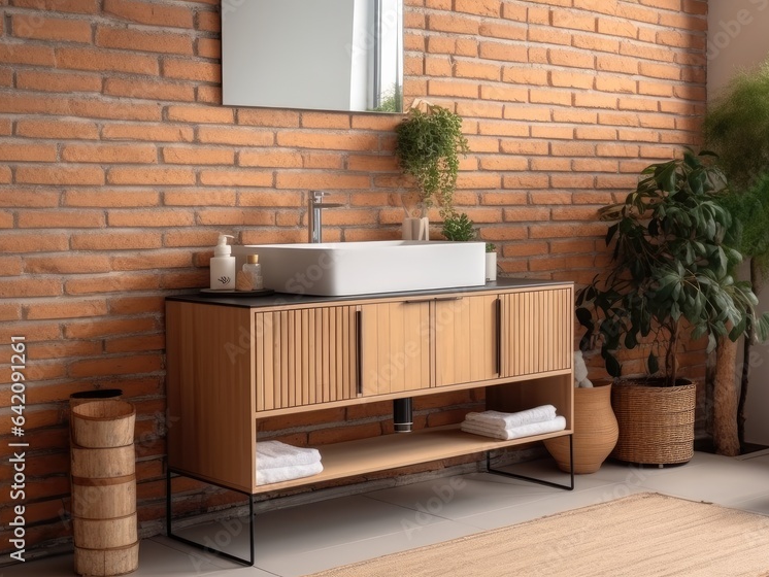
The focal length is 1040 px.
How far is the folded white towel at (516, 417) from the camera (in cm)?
386.5
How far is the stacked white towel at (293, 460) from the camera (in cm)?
321.5
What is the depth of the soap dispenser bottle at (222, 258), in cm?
334.0
